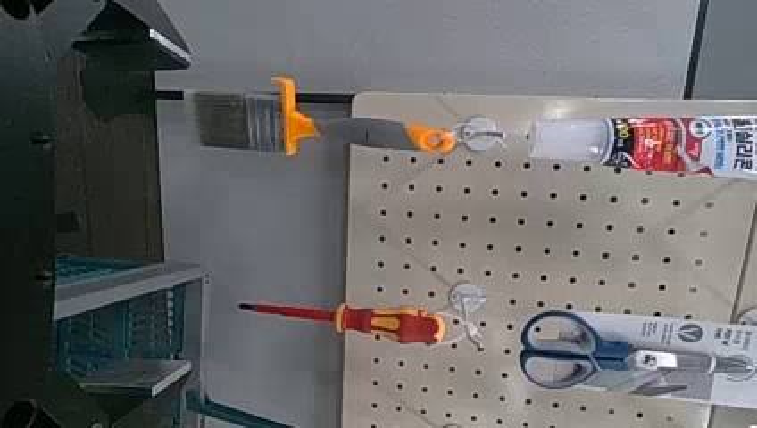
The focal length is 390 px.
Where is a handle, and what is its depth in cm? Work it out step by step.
Pixel: (406, 325)
Edges: (336, 321), (443, 327)
Span in the image = sqrt((443 - 336)^2 + (327 - 321)^2) = 107 px
True span ≈ 9.8 cm
Distance = focal length * true span / span in the image = 390 * 9.8 / 107 = 35.7 cm
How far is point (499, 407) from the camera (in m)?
0.434
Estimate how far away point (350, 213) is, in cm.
42.7
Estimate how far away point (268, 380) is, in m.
0.514
